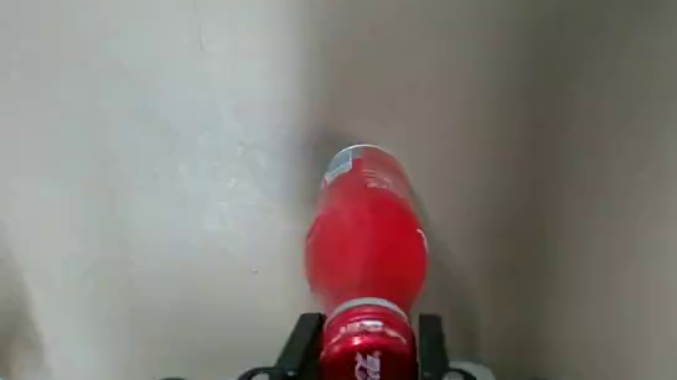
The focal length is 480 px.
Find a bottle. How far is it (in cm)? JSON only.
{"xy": [365, 240], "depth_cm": 18.3}
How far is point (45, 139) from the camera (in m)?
0.287
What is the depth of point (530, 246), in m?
0.323
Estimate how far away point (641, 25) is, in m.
0.284
